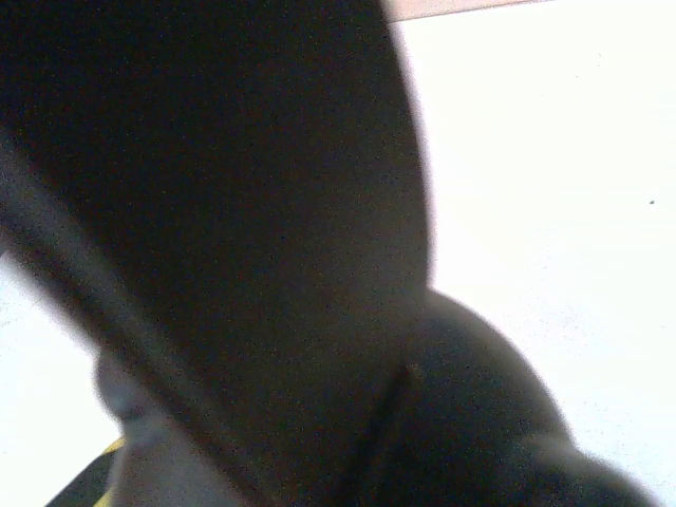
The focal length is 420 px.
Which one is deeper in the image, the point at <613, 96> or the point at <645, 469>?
point at <613, 96>
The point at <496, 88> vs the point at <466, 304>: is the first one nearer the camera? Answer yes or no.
no
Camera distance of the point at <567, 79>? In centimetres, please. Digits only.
33.9
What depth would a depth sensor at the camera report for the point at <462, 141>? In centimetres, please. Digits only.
33.5
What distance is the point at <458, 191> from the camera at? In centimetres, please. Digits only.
31.4
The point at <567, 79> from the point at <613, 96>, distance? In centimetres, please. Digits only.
3.7
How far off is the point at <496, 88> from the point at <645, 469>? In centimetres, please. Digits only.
28.9
